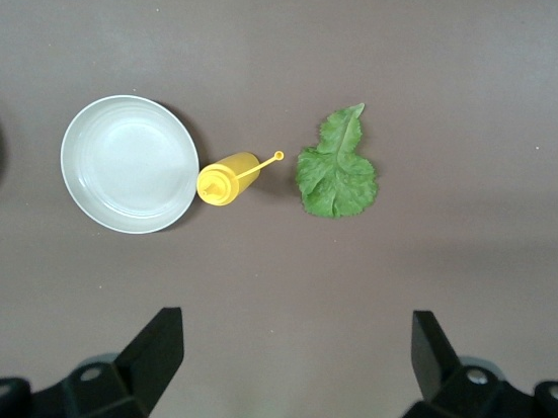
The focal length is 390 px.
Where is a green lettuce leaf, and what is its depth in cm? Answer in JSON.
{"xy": [336, 179], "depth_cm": 55.7}
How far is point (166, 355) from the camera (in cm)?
13.5
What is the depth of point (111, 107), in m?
0.550
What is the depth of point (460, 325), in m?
0.609
